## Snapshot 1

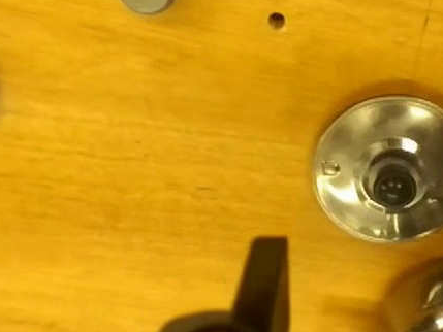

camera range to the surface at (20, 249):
19.9 inches.
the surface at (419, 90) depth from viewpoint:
16.6 inches.
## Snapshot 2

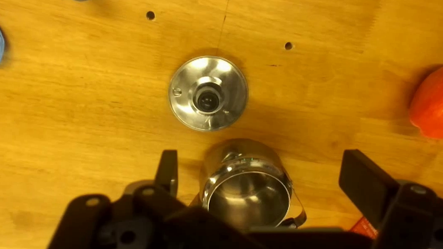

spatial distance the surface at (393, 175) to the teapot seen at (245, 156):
9.4 inches.
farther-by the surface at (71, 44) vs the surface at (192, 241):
10.1 inches.
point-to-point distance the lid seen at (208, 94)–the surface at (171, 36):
3.1 inches.
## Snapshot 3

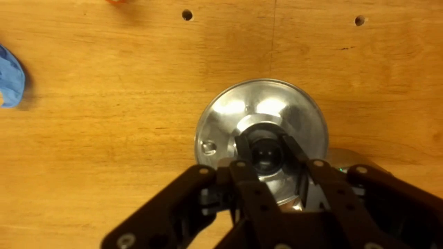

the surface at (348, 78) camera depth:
9.9 inches.
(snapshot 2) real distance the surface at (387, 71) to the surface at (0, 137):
19.4 inches.
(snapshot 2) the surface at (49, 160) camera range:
15.8 inches.
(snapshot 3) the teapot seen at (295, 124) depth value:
6.9 inches.
